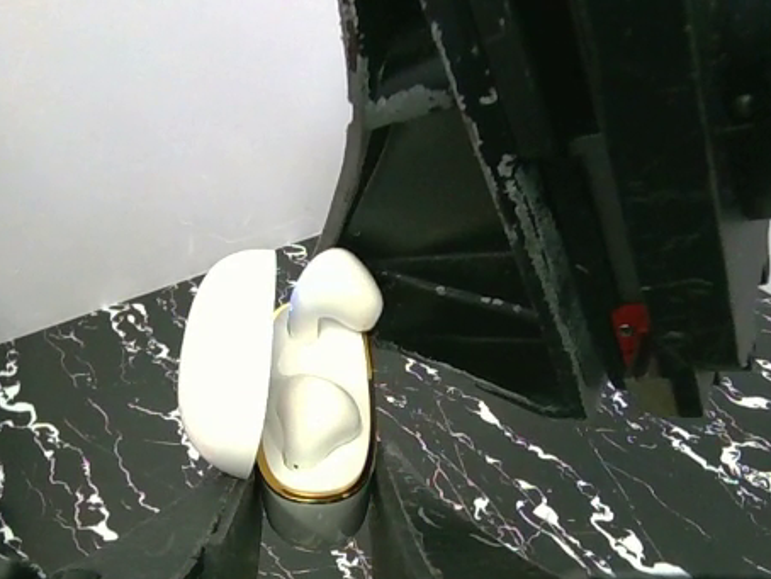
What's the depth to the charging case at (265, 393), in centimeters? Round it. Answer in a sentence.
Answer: The charging case at (265, 393) appears at a camera distance of 12 cm.
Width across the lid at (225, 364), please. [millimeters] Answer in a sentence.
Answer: From the image, the width of the lid at (225, 364) is estimated at 16 mm.
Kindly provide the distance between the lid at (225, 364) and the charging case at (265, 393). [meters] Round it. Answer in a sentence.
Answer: A string stretched from the lid at (225, 364) to the charging case at (265, 393) would measure 0.01 m.
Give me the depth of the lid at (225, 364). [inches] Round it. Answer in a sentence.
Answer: The lid at (225, 364) is at a depth of 5 in.
